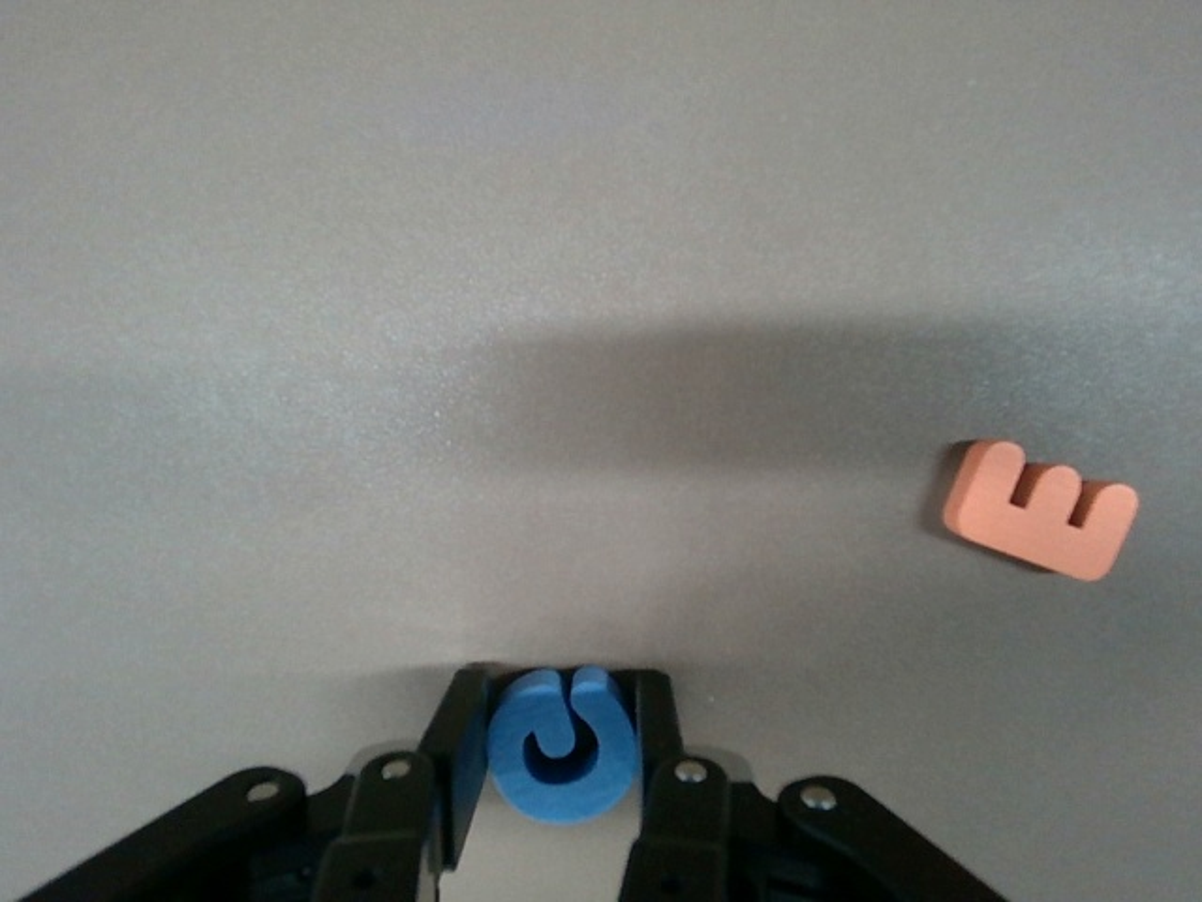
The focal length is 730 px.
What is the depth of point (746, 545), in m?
0.154
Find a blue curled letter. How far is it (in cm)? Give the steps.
Pixel: (560, 752)
Edges: (559, 672), (566, 823)
Apparent size = sqrt((566 - 559)^2 + (823 - 672)^2) = 151 px
True size: about 3.0 cm
Depth = focal length * true size / apparent size = 730 * 3.0 / 151 = 14.5 cm
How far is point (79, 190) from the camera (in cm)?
15.4
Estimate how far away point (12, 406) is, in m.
0.160
